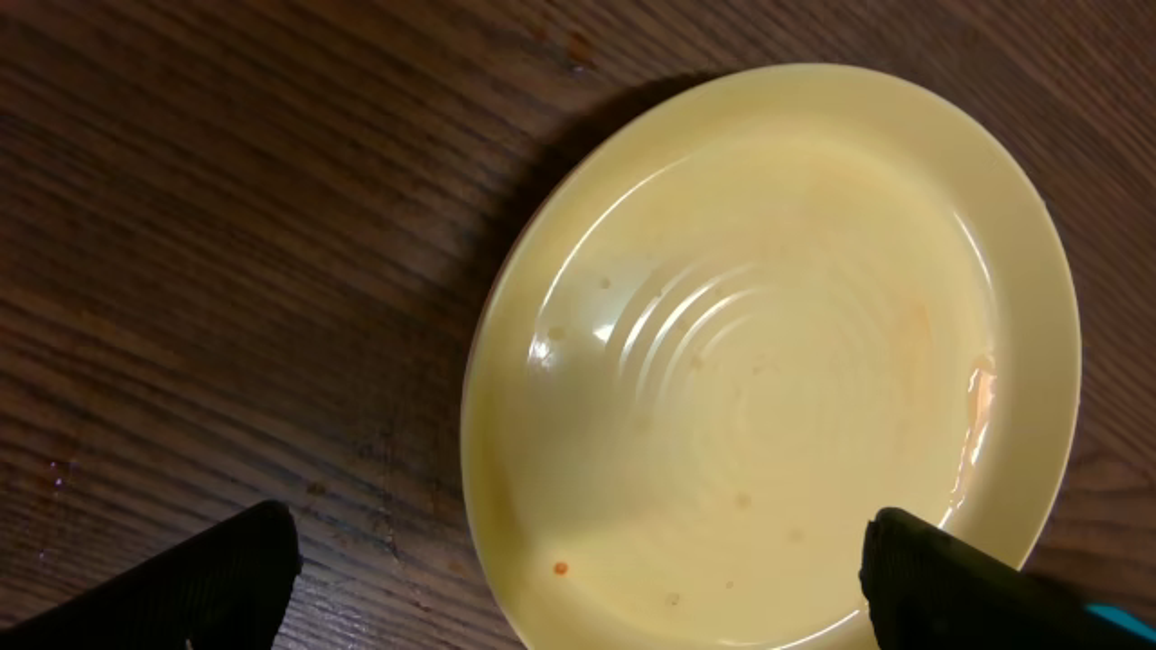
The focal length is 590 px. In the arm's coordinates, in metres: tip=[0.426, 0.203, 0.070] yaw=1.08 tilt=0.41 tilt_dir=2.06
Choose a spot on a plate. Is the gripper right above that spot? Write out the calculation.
Plate: at (777, 343)
Spot straight below the gripper: (520, 425)
Error right in the picture ≈ 0.077 m
Error up in the picture ≈ 0.020 m
Picture right, in the arm's axes = (cos(yaw), sin(yaw)) = (cos(1.08), sin(1.08)) = (0.471, 0.882)
Picture up, in the arm's axes = (-sin(yaw), cos(yaw)) = (-0.882, 0.471)
Move = error right * picture right + error up * picture up = 0.077 * (0.471, 0.882) + 0.020 * (-0.882, 0.471) = (0.019, 0.077) m
Target = tip + move = (0.426, 0.203) + (0.019, 0.077) = (0.445, 0.280) m
Length of the move = sqrt(0.019^2 + 0.077^2) = 0.079 m
Lined up (within 0.02 m)? 0.079 >= 0.02, so no
